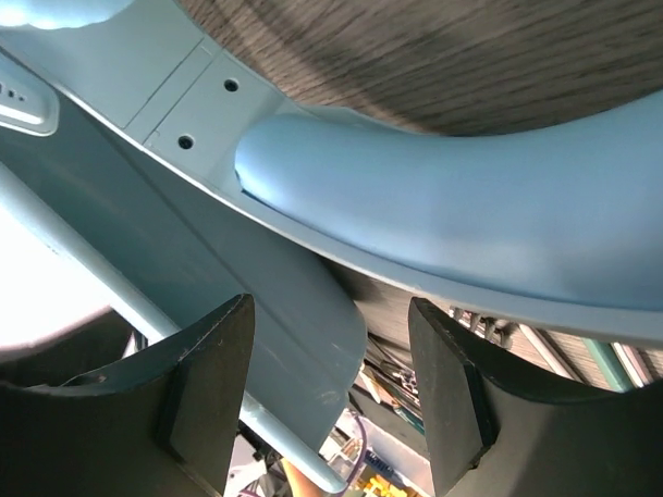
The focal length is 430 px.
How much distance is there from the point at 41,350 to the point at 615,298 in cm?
35.5

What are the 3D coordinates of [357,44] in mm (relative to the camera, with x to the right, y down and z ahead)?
(7, -56, 116)

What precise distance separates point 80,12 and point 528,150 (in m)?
0.103

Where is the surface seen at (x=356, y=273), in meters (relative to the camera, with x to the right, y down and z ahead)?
(0.014, 0.014, 0.242)

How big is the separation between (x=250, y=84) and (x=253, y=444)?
572 mm

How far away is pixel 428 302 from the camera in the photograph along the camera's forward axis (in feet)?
0.417

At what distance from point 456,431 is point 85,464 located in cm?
6.7

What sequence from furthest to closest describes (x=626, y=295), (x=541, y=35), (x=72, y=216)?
1. (x=72, y=216)
2. (x=541, y=35)
3. (x=626, y=295)

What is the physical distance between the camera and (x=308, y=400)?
202 mm

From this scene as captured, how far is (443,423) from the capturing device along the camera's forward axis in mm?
98

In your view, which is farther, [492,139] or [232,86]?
[232,86]

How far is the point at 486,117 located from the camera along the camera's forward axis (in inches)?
4.13

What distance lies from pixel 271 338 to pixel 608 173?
0.522ft

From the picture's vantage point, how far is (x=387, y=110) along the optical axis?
128 millimetres

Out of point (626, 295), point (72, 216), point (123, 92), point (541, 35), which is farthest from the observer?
point (72, 216)

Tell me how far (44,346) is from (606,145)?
0.361 m

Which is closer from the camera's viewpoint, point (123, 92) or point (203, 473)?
point (203, 473)

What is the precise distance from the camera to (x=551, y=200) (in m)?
0.065

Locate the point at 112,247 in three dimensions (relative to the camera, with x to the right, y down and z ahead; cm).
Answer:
(-7.7, 0.0, 14.9)

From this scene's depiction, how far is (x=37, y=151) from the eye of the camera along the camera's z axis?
0.139 meters

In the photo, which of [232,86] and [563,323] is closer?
[563,323]

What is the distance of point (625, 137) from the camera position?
60mm

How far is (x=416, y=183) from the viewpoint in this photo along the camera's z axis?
8.6 cm
